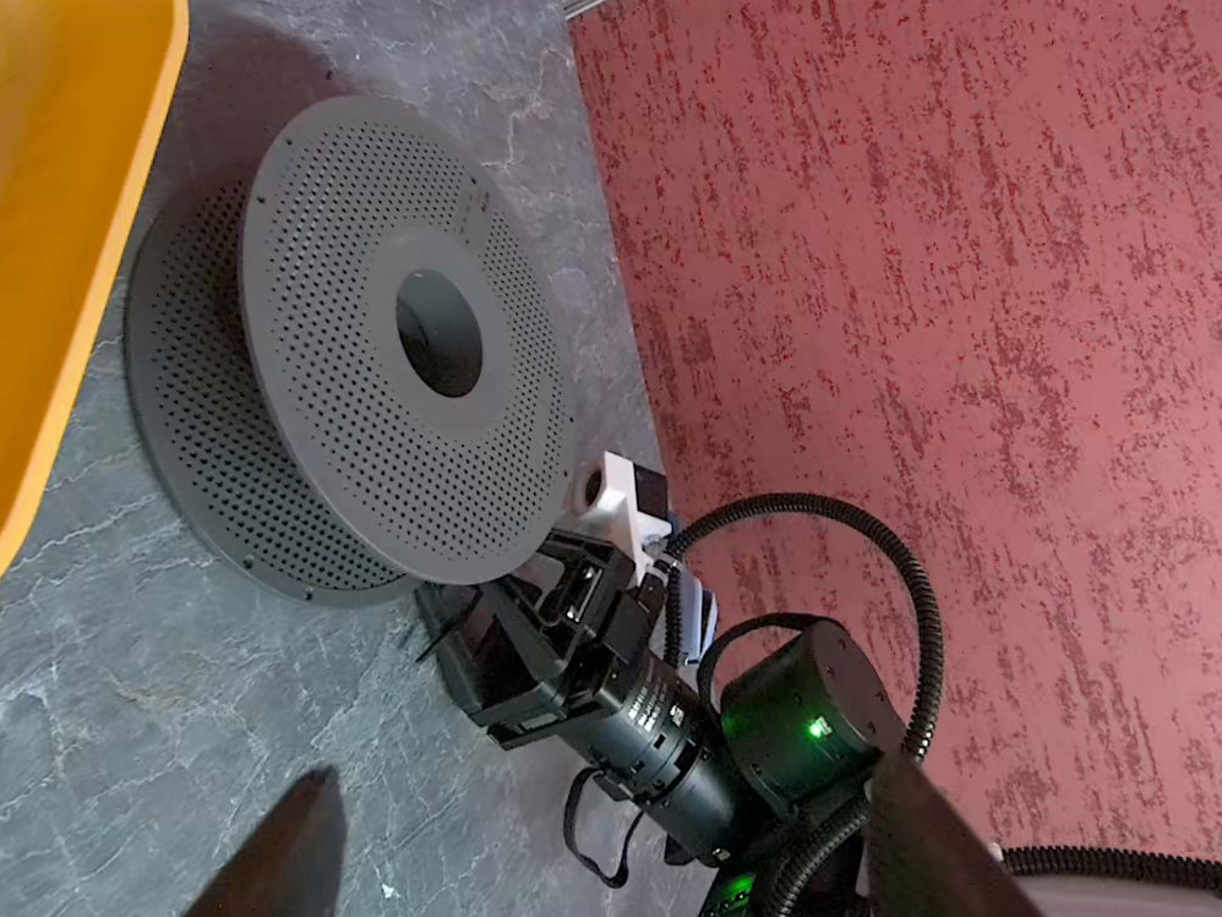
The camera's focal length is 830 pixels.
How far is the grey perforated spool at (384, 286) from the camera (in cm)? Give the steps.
True size ~ 19.2 cm
Edges: (316, 106), (493, 576)
Size in pixels = sqrt((493 - 316)**2 + (576 - 106)**2) = 502 px
Depth = focal length * true size / size in pixels = 830 * 19.2 / 502 = 31.7 cm
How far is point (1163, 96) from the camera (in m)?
0.599
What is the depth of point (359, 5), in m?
0.475
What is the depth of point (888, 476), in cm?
69.1
